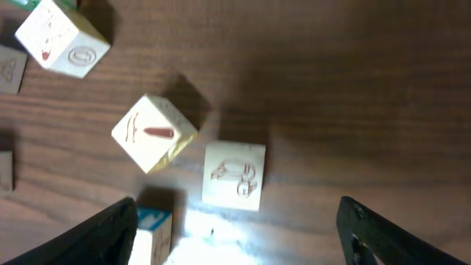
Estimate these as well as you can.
- Which half of the frame is the worse place to drop a tool that must not touch the tilted cube at (154,132), right or left?
= left
- From the camera's view, which of the two is not the rightmost: the tilted cube at (154,132) or the squared-up cube at (234,177)?
= the tilted cube
- Discarding the one that sits higher in the picture, which of the squared-up cube at (234,177) or the tilted cube at (154,132) is kept?
= the squared-up cube
